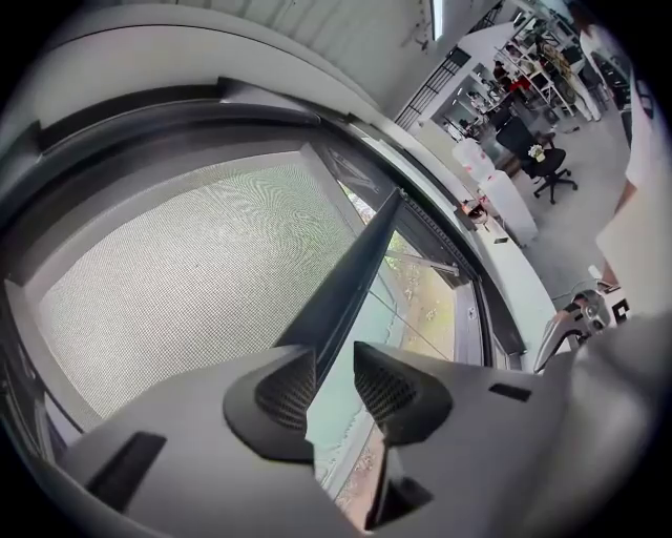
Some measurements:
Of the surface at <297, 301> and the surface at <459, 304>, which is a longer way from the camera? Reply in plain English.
Of the surface at <297, 301> and the surface at <459, 304>, the more distant from the viewpoint is the surface at <459, 304>.
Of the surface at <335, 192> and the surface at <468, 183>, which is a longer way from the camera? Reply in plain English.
Of the surface at <335, 192> and the surface at <468, 183>, the more distant from the viewpoint is the surface at <468, 183>.
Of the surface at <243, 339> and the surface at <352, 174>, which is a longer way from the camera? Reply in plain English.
Of the surface at <243, 339> and the surface at <352, 174>, the more distant from the viewpoint is the surface at <352, 174>.
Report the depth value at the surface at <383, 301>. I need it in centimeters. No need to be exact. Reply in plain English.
Measured from the camera, the surface at <383, 301> is 60 cm away.
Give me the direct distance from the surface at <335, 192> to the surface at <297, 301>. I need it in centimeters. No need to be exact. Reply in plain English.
The surface at <335, 192> and the surface at <297, 301> sit about 39 cm from each other.
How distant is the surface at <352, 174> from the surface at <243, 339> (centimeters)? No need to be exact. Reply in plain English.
Straight-line distance, the surface at <243, 339> to the surface at <352, 174>: 55 cm.
